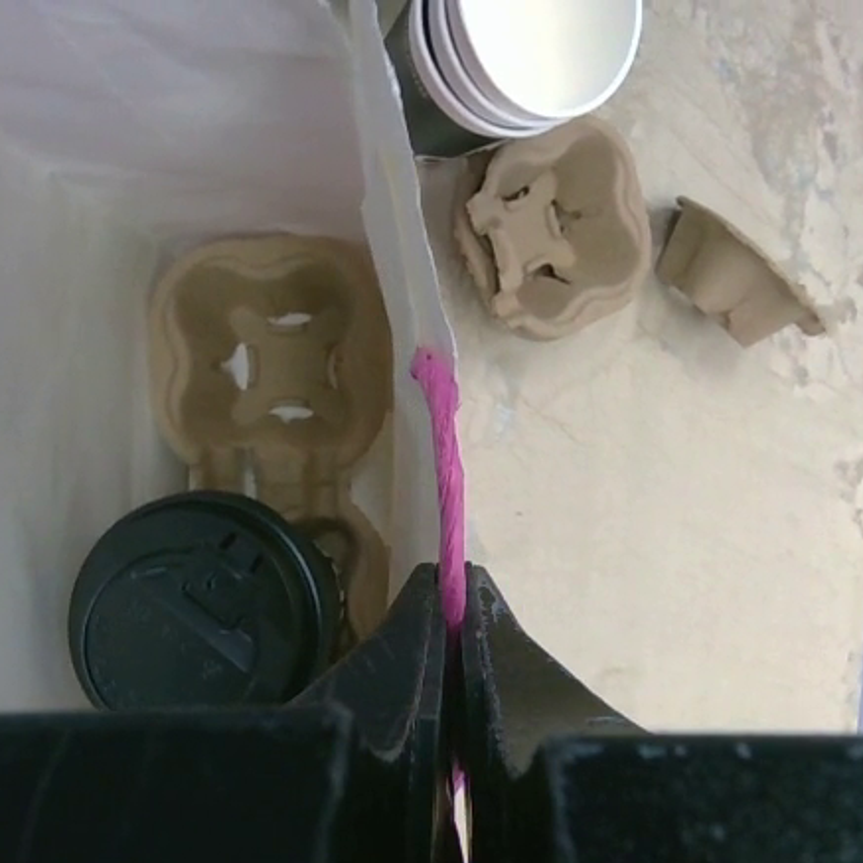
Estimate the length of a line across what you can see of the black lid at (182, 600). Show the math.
Physical size ~ 8.4 cm
Endpoints: (72, 600), (338, 600)
Size in the image = 338 - 72 = 266 px
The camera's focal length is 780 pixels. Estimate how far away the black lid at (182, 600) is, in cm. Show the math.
Distance = focal length * physical size / size in the image = 780 * 8.4 / 266 = 24.6 cm
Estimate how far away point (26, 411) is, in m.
0.28
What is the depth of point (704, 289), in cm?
45.9
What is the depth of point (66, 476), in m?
0.29
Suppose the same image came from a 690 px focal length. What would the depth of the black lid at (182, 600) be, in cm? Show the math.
Distance = focal length * physical size / size in the image = 690 * 8.4 / 266 = 21.8 cm
